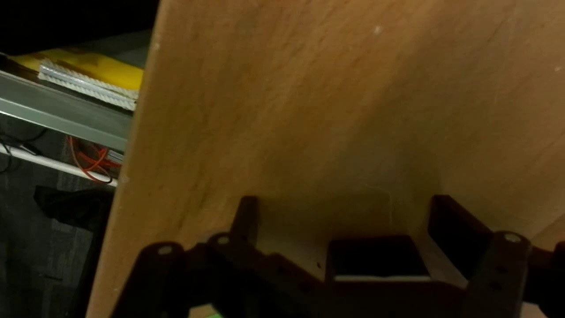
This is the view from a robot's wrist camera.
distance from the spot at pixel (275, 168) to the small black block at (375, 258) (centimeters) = 7
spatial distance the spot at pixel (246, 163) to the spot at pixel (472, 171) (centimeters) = 10
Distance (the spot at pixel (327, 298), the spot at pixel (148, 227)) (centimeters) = 11
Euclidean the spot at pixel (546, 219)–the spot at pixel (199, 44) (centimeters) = 19
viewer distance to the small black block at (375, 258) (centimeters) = 16
